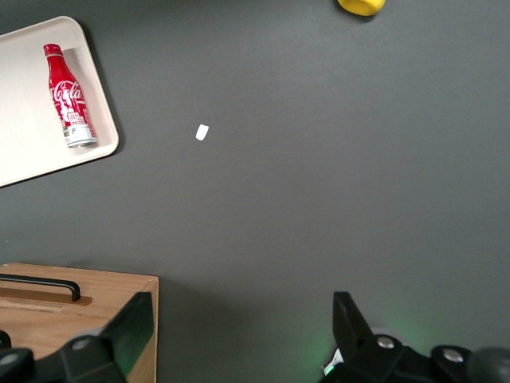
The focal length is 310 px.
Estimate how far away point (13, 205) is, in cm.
63.8
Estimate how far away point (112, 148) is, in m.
0.61
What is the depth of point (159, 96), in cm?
59.7
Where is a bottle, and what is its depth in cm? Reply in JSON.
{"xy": [67, 93], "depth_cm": 56.2}
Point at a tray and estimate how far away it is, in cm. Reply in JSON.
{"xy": [24, 163], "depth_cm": 62.3}
